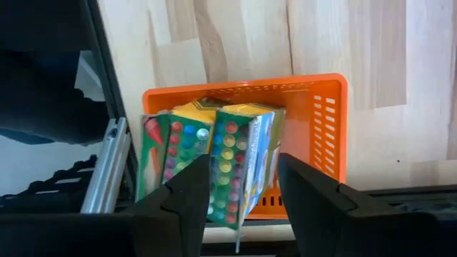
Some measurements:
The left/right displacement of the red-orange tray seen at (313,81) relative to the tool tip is 0.051m right.
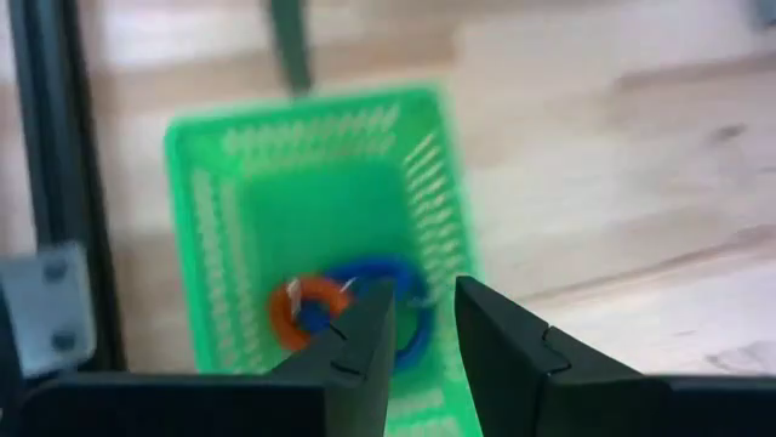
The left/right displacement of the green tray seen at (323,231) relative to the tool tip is 0.047m left.
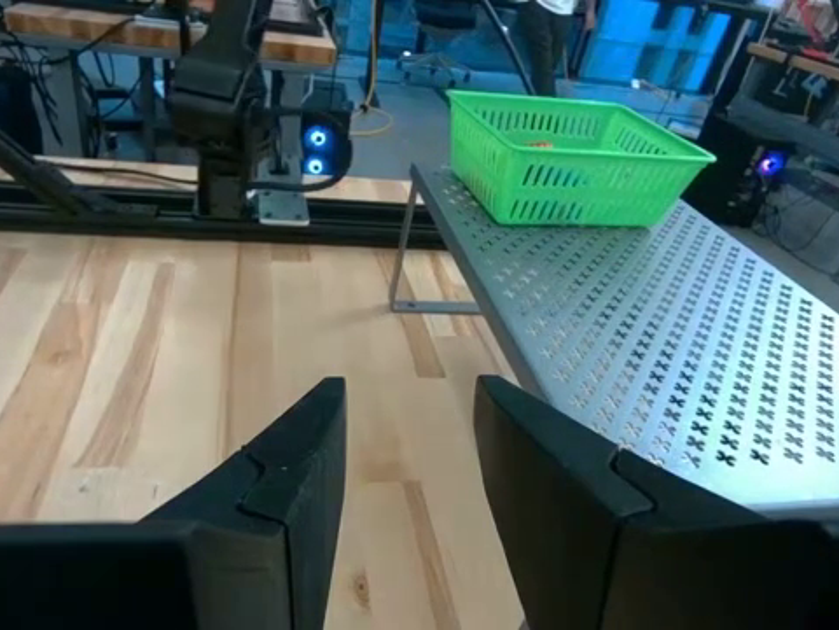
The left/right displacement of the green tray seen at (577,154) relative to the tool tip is 0.115m right.
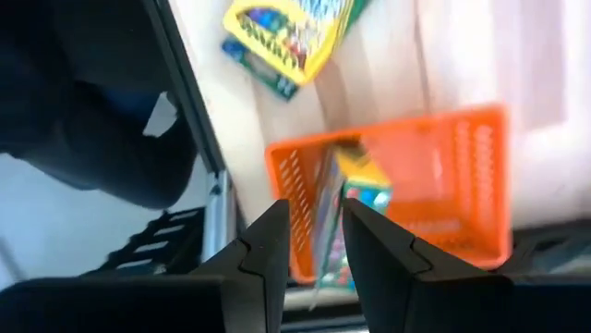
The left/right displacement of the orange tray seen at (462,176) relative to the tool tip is 0.123m right.
